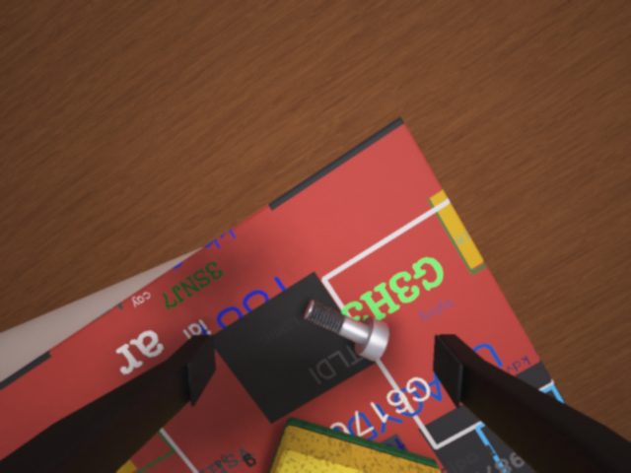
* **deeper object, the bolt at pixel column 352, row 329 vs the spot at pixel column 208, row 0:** the spot at pixel column 208, row 0
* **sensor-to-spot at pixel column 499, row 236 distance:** 87 cm
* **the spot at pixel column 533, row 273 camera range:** 89 cm
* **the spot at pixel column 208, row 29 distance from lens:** 79 cm
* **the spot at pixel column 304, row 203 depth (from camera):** 16 cm
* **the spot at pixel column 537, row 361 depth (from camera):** 17 cm
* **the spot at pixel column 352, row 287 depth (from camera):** 17 cm
